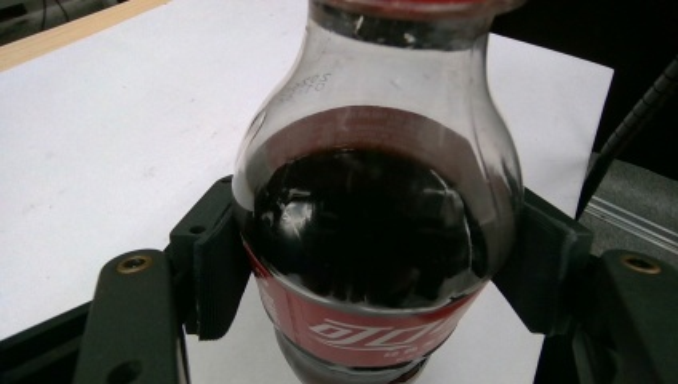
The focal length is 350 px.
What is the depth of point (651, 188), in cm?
106.6
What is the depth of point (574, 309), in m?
0.076
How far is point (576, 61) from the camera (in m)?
0.390
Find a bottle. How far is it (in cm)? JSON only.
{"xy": [378, 184], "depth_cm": 6.7}
